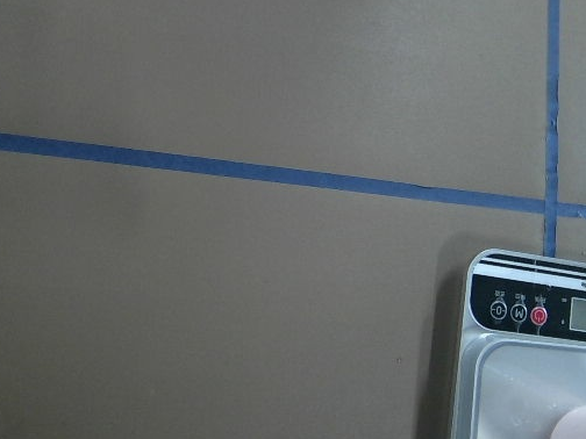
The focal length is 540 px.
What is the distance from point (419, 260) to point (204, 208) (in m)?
0.144

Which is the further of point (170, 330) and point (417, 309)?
point (417, 309)

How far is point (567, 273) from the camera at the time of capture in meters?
0.362

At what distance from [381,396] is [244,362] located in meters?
0.091

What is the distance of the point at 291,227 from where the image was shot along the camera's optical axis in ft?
1.115

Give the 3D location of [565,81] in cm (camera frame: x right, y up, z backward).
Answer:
(19.7, 10.0, -39.7)

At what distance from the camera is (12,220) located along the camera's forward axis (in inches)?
11.91

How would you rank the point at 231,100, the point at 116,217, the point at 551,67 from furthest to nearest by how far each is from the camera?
the point at 551,67 → the point at 231,100 → the point at 116,217

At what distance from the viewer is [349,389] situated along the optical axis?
34.0 centimetres

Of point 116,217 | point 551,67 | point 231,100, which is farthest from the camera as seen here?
point 551,67

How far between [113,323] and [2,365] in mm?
62

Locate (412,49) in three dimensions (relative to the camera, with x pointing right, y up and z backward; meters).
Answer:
(0.081, 0.116, -0.370)

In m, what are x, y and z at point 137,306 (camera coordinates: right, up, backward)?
(-0.091, -0.051, -0.314)

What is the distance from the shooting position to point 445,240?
0.364 metres

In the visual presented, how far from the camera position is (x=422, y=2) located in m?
0.375

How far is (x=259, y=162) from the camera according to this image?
33.9 cm

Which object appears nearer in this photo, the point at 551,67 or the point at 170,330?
the point at 170,330

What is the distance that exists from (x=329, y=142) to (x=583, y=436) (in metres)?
0.225

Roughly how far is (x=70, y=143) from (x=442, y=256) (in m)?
0.244

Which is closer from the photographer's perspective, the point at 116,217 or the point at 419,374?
the point at 116,217

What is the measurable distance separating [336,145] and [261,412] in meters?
0.173

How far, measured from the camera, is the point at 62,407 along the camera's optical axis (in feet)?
0.985

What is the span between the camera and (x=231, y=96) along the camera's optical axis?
0.338 m
